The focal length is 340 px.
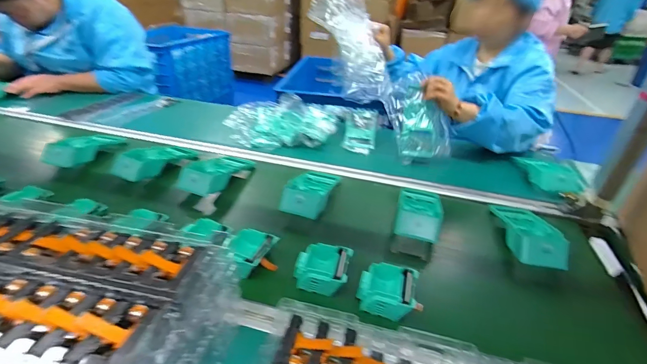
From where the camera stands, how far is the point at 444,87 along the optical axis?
0.90m

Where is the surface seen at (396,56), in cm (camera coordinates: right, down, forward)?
(26.9, -45.9, 124.6)

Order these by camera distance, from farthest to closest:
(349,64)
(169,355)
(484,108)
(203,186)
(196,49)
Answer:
(196,49) > (349,64) > (484,108) > (203,186) > (169,355)

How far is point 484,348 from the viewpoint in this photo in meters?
0.87

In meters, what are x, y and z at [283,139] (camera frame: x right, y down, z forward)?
(-0.113, -0.121, 0.959)

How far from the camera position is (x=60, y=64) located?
1.23 metres

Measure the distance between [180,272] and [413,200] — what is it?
519 millimetres

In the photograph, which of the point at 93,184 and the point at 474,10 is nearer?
the point at 93,184

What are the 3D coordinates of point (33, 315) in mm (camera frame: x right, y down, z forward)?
(-255, 117, 299)

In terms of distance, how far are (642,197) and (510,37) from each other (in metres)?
0.59

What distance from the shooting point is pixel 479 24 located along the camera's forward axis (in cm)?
110.8

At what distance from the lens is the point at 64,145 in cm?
83.7

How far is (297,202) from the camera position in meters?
0.68

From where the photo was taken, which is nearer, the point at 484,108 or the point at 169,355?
the point at 169,355

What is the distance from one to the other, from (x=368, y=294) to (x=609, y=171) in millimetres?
611

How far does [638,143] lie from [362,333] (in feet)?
2.17

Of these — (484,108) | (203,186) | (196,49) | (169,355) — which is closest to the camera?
(169,355)

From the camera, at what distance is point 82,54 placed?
1.24 meters

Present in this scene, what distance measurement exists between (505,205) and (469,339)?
1.324 feet

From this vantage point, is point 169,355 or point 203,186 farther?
point 203,186

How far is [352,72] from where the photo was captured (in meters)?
1.03

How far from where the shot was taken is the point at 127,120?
1.08 m

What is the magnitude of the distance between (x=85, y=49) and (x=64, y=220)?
3.646 ft
